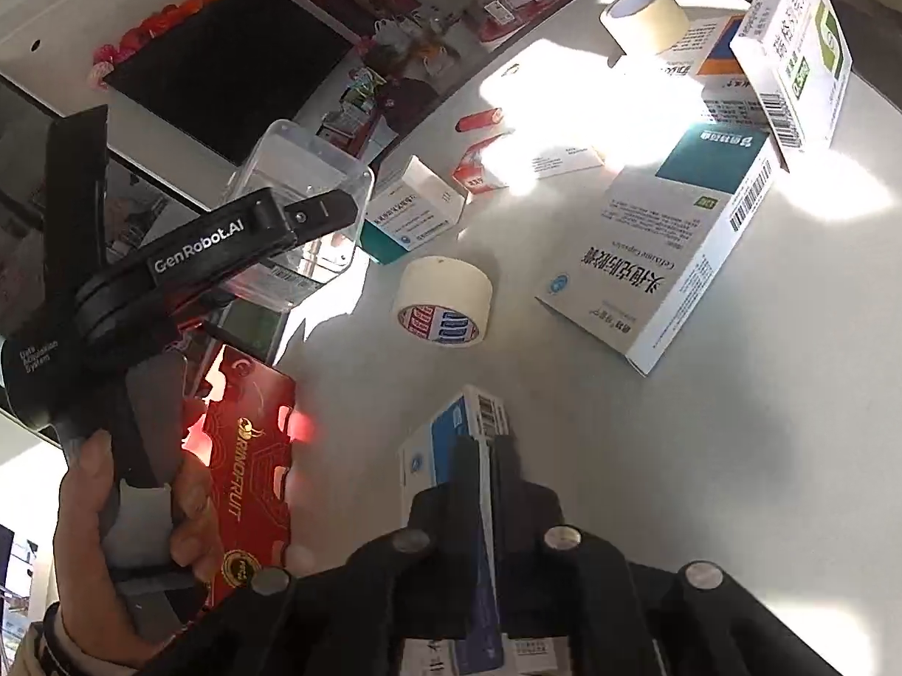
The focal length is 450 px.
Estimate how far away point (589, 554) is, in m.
0.075
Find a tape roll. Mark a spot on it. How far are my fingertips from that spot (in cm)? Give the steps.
Where the fingertips would meet: pixel (485, 452), depth ≈ 12.9 cm
Tape roll: pixel (443, 297), depth ≈ 25.2 cm
Ahead = object depth - fingertip depth = 25.2 - 12.9 = 12.3 cm
Right of the fingertips ≈ -2.2 cm
Down from the fingertips ≈ -5.4 cm
Straight-line distance = sqrt(ahead^2 + right^2 + down^2) = sqrt(12.3^2 + (-2.2)^2 + (-5.4)^2) = 13.6 cm
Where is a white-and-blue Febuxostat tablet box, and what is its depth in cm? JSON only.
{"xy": [472, 413], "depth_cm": 19.8}
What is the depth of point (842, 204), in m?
0.133
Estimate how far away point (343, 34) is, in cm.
309.9
